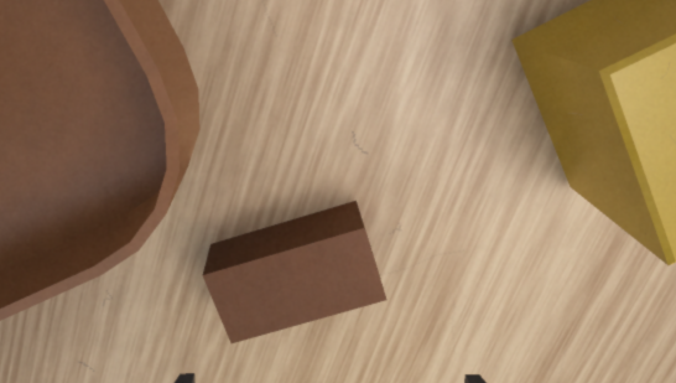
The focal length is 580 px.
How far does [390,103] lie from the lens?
16.8cm

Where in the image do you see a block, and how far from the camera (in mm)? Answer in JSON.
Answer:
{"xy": [292, 273], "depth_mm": 164}

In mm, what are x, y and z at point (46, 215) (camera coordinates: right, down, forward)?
(-88, 7, 168)

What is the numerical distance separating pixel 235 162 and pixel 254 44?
36mm

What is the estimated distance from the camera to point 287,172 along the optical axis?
0.173 metres

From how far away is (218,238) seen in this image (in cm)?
17.9

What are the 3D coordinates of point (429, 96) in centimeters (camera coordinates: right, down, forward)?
(2.6, -2.8, 16.8)

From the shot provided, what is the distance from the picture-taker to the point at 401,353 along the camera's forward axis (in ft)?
0.661

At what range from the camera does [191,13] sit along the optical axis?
15.3 centimetres

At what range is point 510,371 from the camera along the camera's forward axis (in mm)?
208

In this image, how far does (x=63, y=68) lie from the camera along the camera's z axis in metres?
0.153

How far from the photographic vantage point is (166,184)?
0.135m
